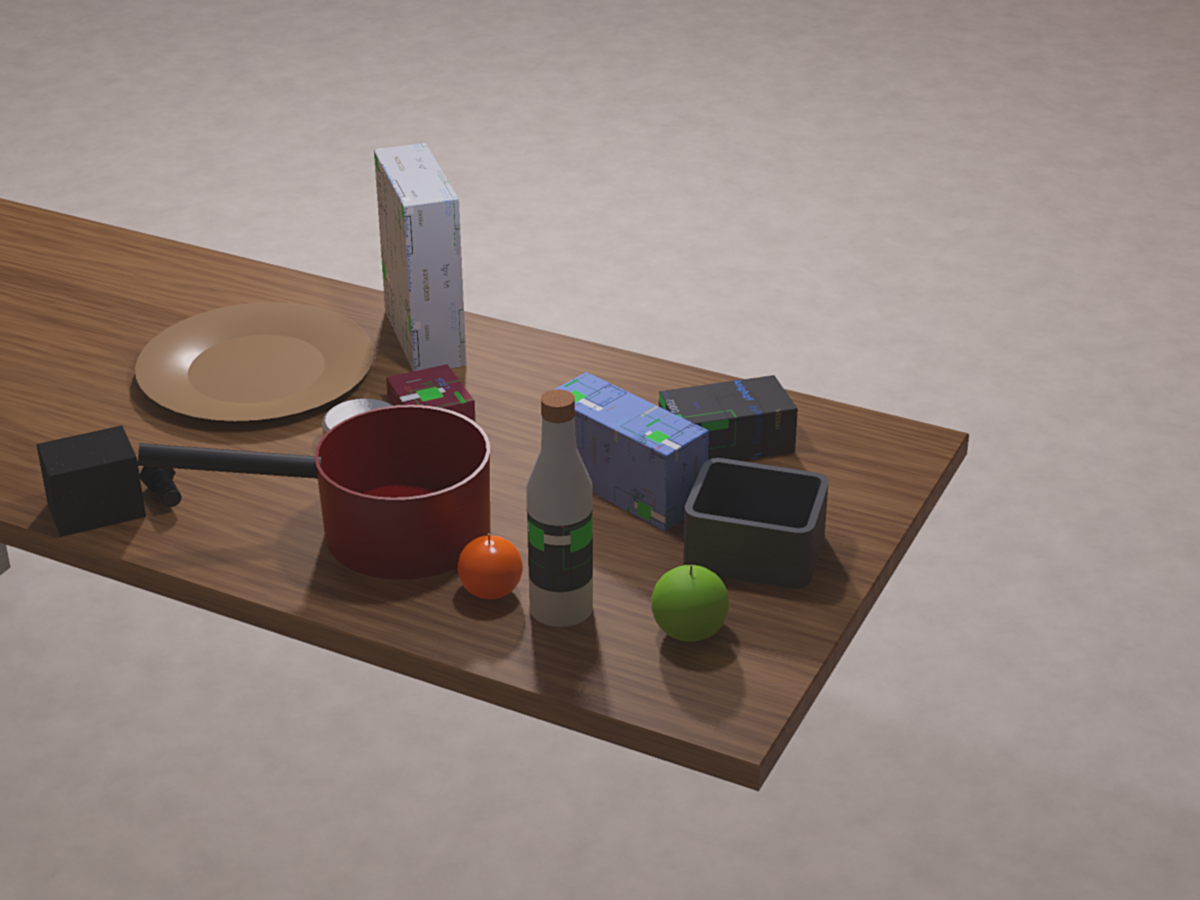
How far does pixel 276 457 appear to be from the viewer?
1868mm

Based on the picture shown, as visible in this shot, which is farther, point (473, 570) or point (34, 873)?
point (34, 873)

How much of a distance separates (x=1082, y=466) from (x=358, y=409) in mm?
1584

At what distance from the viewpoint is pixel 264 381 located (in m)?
2.179

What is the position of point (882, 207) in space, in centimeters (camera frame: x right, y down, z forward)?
(59.3, -50.9, 407.7)

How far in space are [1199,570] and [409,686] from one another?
4.025 feet

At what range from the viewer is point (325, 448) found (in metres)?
1.914

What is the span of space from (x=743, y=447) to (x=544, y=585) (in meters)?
0.346

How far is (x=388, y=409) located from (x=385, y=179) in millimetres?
338

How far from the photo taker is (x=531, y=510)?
1.755m

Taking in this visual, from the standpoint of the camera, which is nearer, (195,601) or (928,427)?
(195,601)

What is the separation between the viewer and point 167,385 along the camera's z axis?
215.8 centimetres

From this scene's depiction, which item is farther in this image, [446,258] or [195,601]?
[446,258]

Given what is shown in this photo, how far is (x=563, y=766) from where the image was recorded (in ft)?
8.602

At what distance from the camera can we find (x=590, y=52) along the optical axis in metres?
4.823

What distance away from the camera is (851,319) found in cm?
366.9

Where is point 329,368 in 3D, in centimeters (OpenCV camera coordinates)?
(-30.6, -9.2, 219.9)
